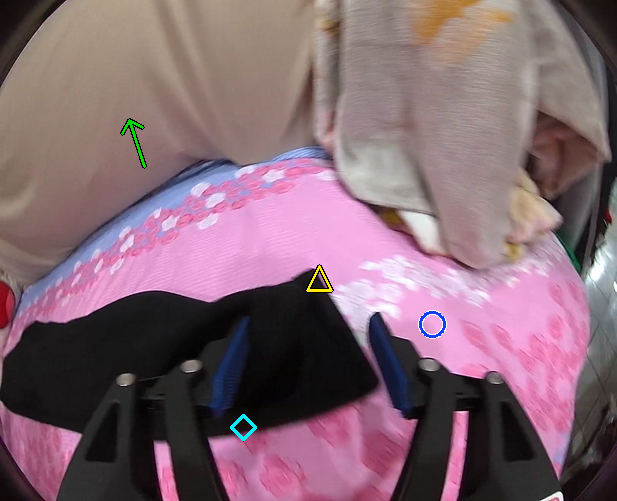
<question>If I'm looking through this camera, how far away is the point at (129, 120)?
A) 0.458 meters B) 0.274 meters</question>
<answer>B)</answer>
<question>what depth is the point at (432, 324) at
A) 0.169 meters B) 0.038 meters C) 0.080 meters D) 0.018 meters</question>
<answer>A)</answer>
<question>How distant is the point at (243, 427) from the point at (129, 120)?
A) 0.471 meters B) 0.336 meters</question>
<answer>A)</answer>
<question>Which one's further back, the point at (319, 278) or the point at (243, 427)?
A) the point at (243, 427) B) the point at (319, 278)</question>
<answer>B)</answer>
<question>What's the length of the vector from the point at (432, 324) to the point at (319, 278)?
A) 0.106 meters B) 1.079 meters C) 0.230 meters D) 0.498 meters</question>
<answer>A)</answer>
